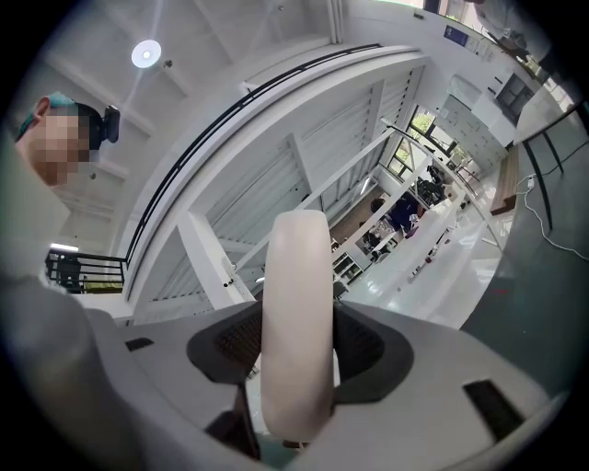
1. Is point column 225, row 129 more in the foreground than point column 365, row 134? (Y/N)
Y.
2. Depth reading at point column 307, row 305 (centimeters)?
About 8 cm.
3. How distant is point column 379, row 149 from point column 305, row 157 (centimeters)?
About 104 cm.
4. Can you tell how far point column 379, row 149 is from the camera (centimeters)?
About 113 cm.
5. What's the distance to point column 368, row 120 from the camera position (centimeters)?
About 230 cm.
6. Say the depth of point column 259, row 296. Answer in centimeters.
About 527 cm.
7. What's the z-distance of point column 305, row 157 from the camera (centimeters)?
About 185 cm.
